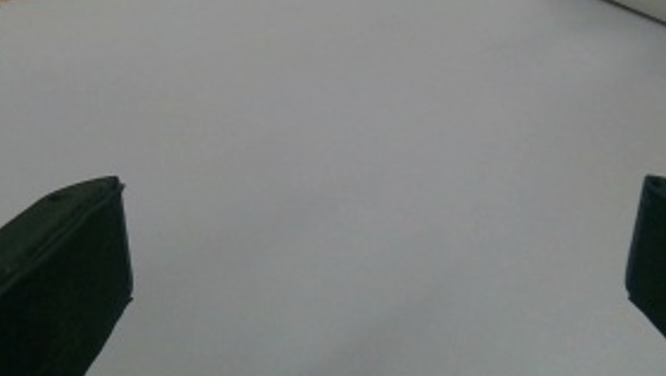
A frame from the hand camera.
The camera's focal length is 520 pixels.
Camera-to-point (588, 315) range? 186 millimeters
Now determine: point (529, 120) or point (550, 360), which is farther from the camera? Point (529, 120)
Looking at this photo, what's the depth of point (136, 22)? 321 millimeters
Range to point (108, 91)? 265 millimeters
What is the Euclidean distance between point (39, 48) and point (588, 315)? 309 millimeters
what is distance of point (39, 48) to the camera 291 millimeters
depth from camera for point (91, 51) 293 millimeters
